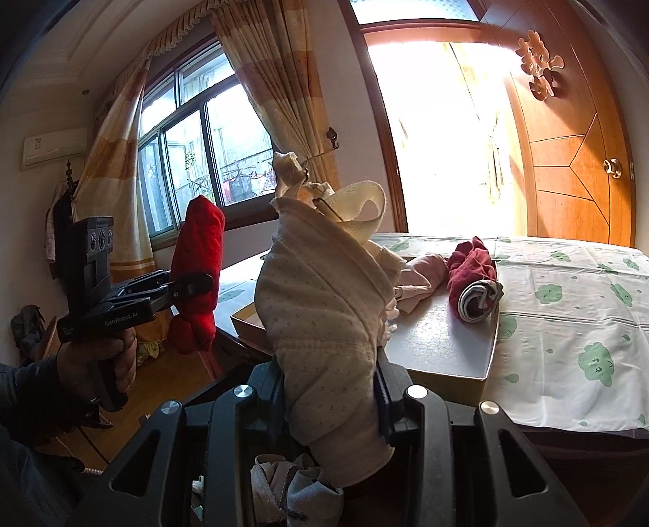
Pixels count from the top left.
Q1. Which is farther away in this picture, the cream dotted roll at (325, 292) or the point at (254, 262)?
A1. The point at (254, 262)

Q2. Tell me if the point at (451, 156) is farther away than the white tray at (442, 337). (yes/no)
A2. Yes

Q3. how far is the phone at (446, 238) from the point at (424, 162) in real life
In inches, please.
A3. There isn't a phone in this view.

